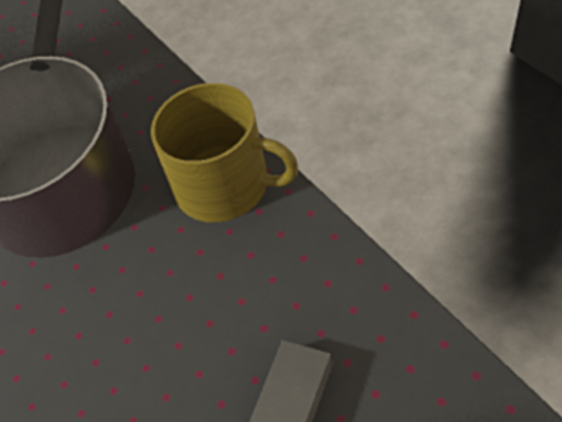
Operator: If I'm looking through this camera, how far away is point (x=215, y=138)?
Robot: 26.9 in.
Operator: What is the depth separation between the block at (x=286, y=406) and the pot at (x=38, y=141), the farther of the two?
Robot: 8.6 in.
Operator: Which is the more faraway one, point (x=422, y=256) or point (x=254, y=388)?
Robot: Point (x=422, y=256).
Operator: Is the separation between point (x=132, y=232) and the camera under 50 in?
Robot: Yes.
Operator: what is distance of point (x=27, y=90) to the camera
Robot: 27.2 in.
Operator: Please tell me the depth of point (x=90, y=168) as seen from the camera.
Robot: 23.5 in.
